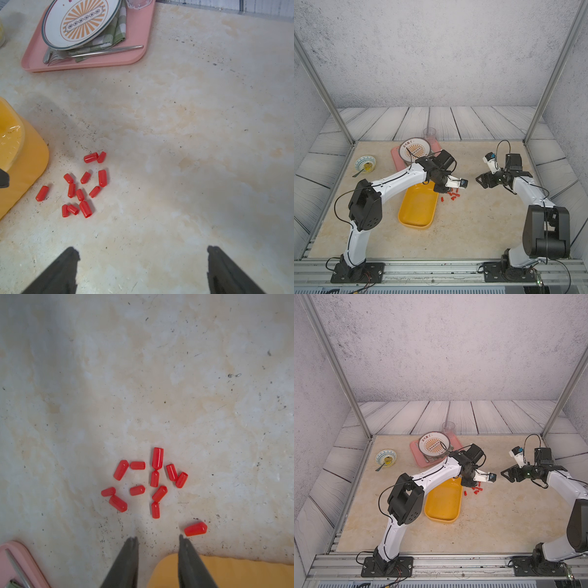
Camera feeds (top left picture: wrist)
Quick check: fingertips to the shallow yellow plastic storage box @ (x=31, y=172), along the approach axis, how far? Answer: 14.9 centimetres forward.
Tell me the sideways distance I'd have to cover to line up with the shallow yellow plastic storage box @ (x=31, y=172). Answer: Roughly 17.4 centimetres left.
